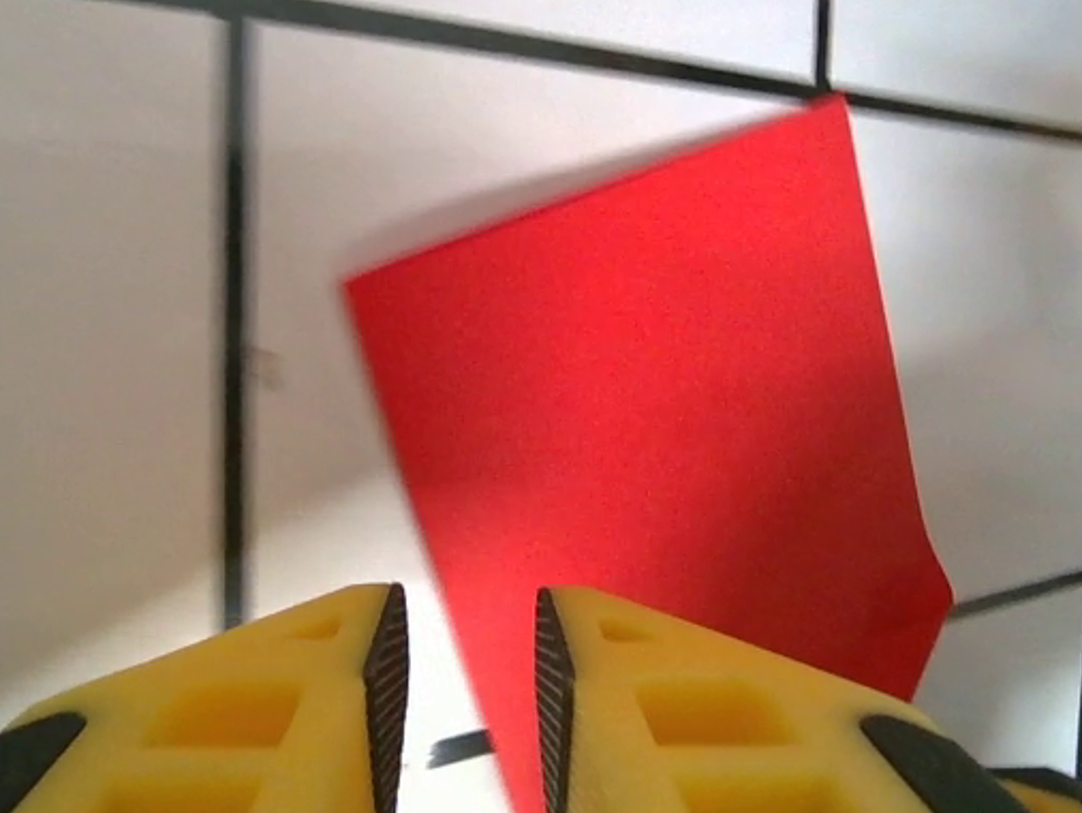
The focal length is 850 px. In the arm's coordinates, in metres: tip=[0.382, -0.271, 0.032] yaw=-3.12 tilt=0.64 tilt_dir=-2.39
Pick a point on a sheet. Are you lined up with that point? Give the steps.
Sheet: at (678, 418)
Going straight down, the gripper lands at: (388, 561)
Error right in the image ≈ 0.050 m
Error up in the image ≈ 0.015 m
Image right, in the arm's axes = (cos(yaw), sin(yaw)) = (cos(-3.12), sin(-3.12)) = (-1.000, -0.022)
Image up, in the arm's axes = (-sin(yaw), cos(yaw)) = (0.022, -1.000)
Move = error right × image right + error up × image up = 0.050 × (-1.000, -0.022) + 0.015 × (0.022, -1.000) = (-0.050, -0.016) m
Goal = tip + move = (0.382, -0.271) + (-0.050, -0.016) = (0.332, -0.287) m
Distance to move = √((-0.050)² + (-0.016)²) = 0.052 m
Lined up (within 0.02 m)? 0.052 ≥ 0.02, so no
